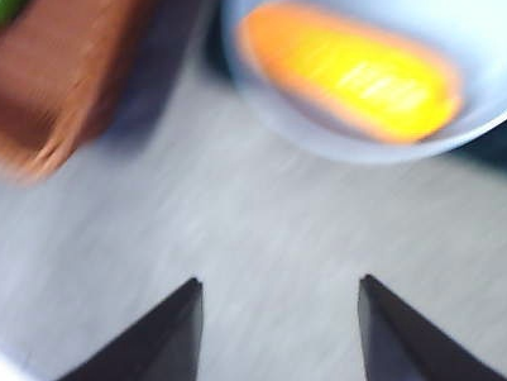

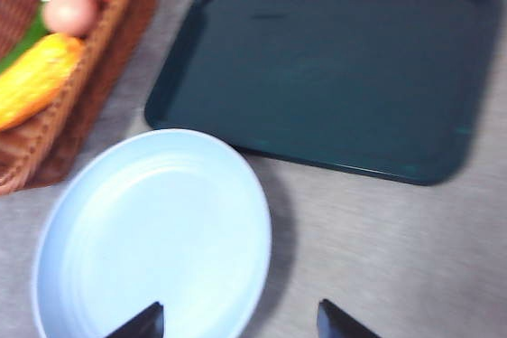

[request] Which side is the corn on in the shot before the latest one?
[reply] right
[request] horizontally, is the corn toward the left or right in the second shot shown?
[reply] left
